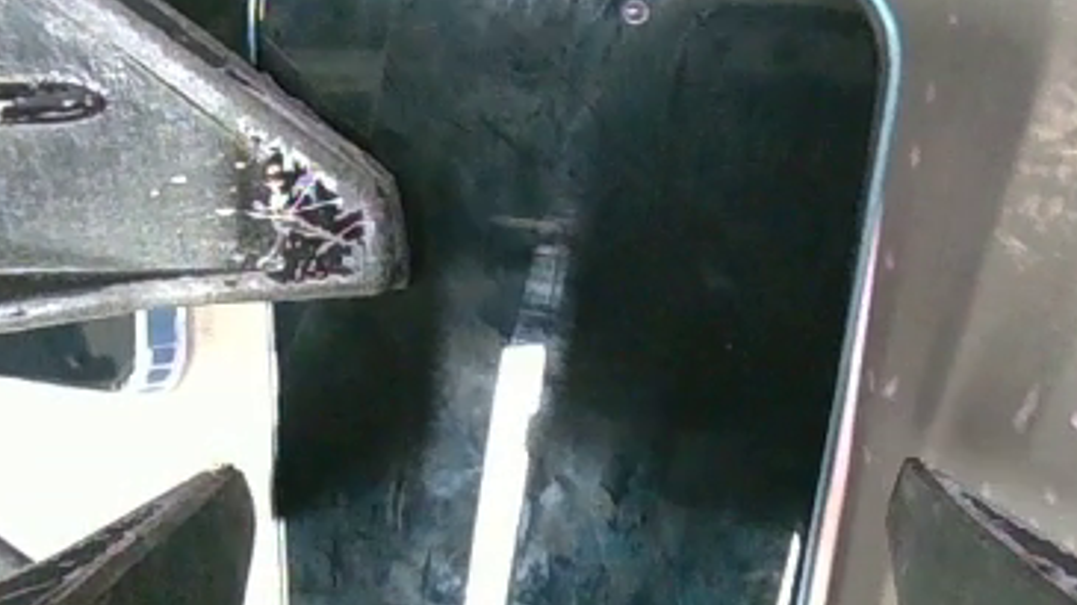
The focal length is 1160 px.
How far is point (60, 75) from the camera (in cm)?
11.8
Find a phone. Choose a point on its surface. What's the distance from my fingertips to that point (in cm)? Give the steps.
Where the fingertips would meet: pixel (572, 495), depth ≈ 14.9 cm
Phone: pixel (559, 461), depth ≈ 14.0 cm
Forward = object depth - fingertip depth = 14.0 - 14.9 = -0.9 cm
Right of the fingertips ≈ -0.1 cm
Down from the fingertips ≈ -0.5 cm
Distance = sqrt(forward^2 + right^2 + down^2) = sqrt((-0.9)^2 + (-0.1)^2 + (-0.5)^2) = 1.0 cm
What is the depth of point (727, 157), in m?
0.124
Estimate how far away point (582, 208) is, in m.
0.130
